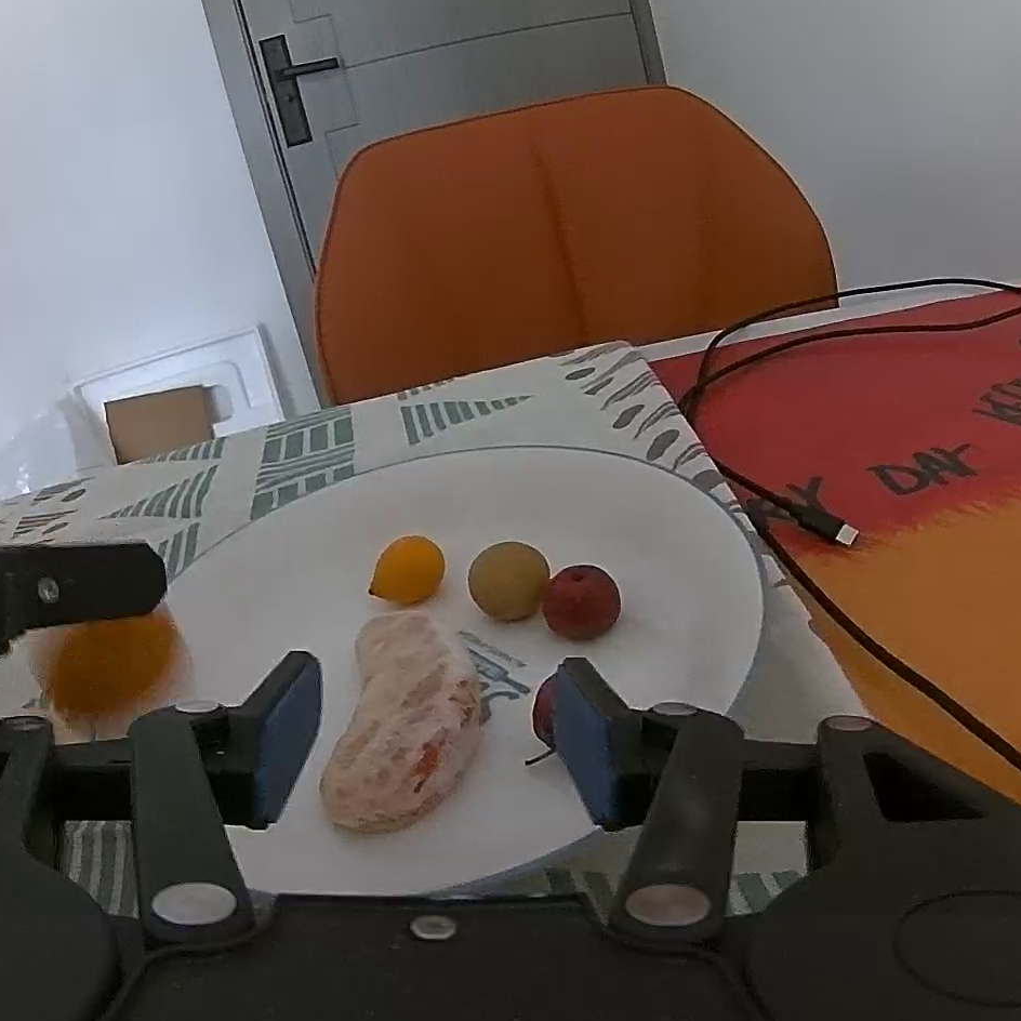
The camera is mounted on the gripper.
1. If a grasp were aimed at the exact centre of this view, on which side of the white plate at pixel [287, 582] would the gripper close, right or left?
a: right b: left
a
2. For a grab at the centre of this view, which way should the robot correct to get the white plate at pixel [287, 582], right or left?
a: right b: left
b
